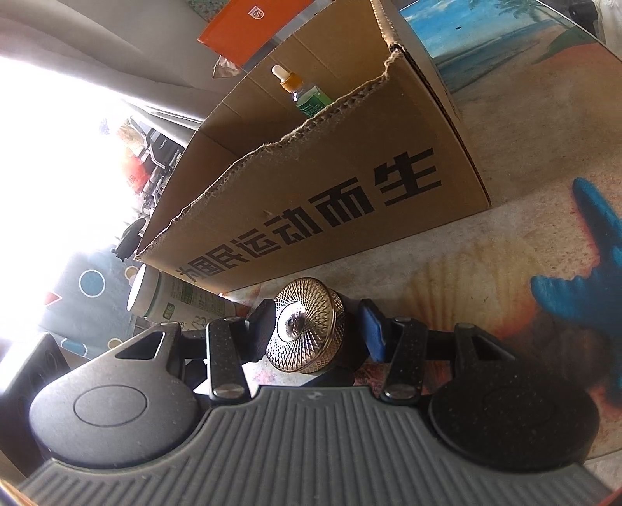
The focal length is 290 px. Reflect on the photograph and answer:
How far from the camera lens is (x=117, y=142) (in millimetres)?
1963

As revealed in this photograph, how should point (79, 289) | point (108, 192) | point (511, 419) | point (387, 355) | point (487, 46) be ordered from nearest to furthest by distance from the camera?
1. point (511, 419)
2. point (387, 355)
3. point (487, 46)
4. point (79, 289)
5. point (108, 192)

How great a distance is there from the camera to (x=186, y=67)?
3.930ft

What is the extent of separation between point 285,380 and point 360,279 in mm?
90

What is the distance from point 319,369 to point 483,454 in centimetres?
10.2

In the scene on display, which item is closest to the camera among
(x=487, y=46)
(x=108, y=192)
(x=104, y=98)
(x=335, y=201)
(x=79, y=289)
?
(x=335, y=201)

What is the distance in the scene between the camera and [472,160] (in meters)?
0.125

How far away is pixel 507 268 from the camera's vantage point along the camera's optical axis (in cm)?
13.2

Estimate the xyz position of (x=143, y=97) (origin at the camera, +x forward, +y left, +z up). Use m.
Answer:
(1.086, 0.806, 0.664)

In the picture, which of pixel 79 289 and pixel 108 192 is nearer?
pixel 79 289

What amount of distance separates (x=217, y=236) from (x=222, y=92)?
4.607 feet

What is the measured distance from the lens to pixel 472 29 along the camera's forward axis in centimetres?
23.4

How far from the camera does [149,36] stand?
41.16 inches

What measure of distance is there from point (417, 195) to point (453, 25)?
0.966 ft

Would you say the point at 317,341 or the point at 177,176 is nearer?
the point at 317,341

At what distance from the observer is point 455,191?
0.466ft

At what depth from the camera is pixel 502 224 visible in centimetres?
14.4

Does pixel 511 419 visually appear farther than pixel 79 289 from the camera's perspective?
No

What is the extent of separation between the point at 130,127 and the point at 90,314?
1.592m

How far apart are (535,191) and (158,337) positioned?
19.7 centimetres

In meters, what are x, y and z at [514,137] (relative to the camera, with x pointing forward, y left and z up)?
(0.158, -0.137, 0.069)

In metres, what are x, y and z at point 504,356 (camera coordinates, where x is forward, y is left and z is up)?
(0.064, -0.053, -0.033)

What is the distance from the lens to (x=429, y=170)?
0.131 m
